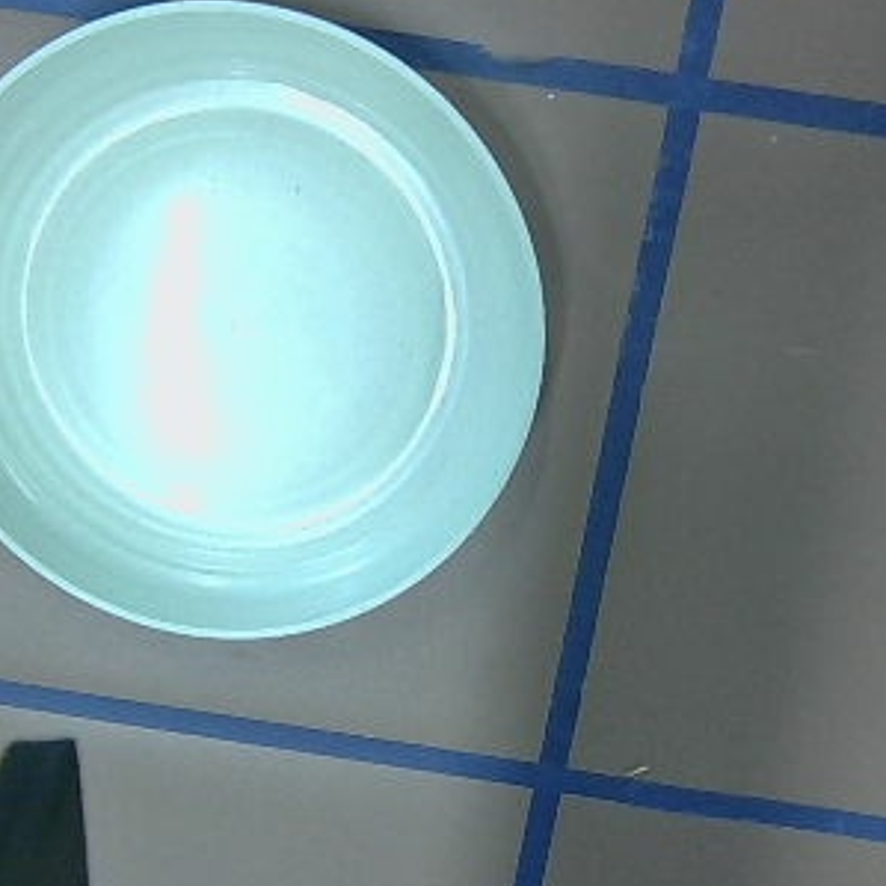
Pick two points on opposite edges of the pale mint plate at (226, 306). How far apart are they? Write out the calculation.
Actual size ≈ 19.5 cm
Edge pixels: (223, 4), (223, 635)
Size in the image = 635 - 4 = 631 px
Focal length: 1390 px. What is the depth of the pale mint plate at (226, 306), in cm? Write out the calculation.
Depth = focal length · actual size / size in the image = 1390 · 19.5 / 631 = 43.0 cm
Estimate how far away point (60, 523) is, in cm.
44.6
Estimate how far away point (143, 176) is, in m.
0.425
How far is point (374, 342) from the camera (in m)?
0.436
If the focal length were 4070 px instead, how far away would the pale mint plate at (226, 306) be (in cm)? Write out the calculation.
Depth = focal length · actual size / size in the image = 4070 · 19.5 / 631 = 125.8 cm
